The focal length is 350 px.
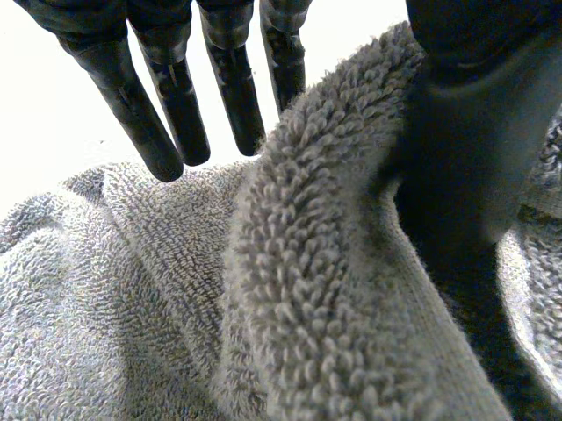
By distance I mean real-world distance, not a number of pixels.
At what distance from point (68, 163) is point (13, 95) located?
127 millimetres

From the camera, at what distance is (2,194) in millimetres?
573

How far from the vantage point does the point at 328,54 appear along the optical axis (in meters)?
0.719

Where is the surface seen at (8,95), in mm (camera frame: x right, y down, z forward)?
(-434, -188, 543)

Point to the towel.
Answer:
(307, 262)

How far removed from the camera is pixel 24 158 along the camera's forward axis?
571 mm

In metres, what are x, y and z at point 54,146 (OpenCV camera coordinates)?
(-0.387, -0.114, 0.583)

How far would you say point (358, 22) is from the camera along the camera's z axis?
72.8cm

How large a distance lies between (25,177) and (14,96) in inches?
5.12

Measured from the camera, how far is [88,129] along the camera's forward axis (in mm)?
595

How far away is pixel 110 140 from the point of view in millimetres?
612

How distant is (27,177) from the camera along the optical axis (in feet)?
1.902

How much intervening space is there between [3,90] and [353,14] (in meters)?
0.654

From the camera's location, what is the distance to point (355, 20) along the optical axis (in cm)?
72.4

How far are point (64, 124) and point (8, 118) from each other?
0.078 meters
